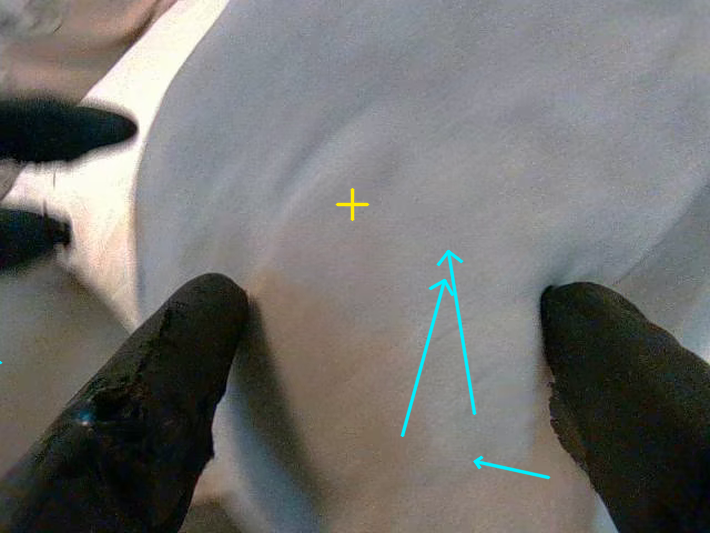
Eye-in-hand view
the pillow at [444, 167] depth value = 101 mm
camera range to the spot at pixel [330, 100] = 121 mm
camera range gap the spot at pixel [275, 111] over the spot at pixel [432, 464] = 41 mm
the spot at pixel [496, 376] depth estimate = 89 mm
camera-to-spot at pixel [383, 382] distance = 90 mm
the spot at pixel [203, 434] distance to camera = 70 mm
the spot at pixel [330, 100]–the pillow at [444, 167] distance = 40 mm
